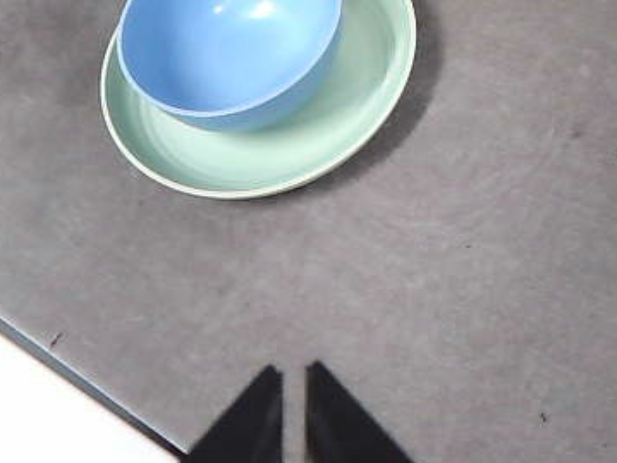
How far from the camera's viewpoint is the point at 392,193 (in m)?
0.435

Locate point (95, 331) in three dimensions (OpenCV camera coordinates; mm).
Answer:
(-121, 57, 442)

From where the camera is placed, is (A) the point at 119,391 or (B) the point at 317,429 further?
(A) the point at 119,391

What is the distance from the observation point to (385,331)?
0.405 meters

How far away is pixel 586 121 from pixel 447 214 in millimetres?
92

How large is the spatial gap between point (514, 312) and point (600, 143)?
0.348 ft

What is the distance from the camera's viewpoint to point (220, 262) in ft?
1.451

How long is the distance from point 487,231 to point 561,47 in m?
0.123

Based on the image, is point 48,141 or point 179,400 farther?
point 48,141

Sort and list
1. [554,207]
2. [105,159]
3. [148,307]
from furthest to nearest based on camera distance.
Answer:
[105,159] → [148,307] → [554,207]

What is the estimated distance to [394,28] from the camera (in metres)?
0.469

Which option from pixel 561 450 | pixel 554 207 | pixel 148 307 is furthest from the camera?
pixel 148 307

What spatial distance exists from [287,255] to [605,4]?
0.776 ft

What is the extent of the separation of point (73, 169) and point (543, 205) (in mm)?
288

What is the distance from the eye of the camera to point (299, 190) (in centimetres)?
45.0

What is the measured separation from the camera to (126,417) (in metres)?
0.419

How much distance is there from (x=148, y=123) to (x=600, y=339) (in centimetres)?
29.5

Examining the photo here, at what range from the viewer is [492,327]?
1.291 feet

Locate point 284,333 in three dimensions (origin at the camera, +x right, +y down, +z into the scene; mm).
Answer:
(-13, 54, 417)

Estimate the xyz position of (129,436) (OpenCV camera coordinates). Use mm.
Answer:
(-94, 108, 412)

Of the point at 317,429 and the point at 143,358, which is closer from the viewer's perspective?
the point at 317,429

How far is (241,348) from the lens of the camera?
1.372 ft

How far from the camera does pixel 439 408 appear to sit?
15.11 inches
